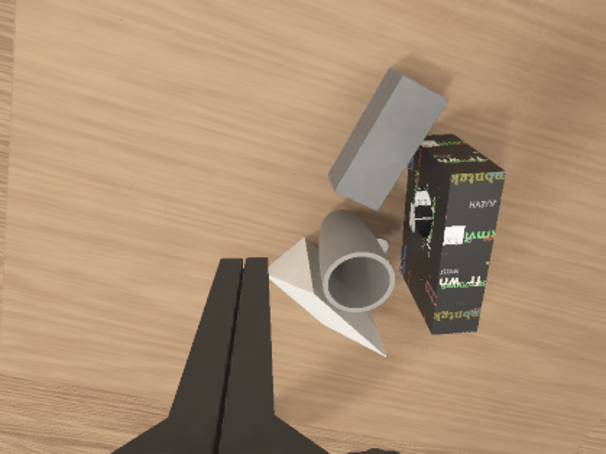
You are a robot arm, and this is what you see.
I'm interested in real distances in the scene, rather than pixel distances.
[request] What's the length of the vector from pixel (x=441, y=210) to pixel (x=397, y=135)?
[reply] 7 centimetres
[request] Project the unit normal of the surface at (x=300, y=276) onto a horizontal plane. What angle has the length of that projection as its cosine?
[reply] 0 degrees
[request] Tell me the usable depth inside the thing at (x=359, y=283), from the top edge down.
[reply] 9 centimetres
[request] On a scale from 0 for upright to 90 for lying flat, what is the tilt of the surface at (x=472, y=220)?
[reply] 90 degrees
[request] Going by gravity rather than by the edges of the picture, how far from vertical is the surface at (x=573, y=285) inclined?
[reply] 90 degrees
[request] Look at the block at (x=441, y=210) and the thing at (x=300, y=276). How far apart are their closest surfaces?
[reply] 4 centimetres
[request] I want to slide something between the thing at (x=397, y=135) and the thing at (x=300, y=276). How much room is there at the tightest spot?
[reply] 7 centimetres
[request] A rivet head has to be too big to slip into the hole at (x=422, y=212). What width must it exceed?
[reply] 4 centimetres
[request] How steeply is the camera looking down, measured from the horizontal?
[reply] 61 degrees
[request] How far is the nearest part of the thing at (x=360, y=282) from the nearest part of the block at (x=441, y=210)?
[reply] 3 centimetres
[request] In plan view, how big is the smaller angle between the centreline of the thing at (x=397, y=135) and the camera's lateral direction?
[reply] 62 degrees
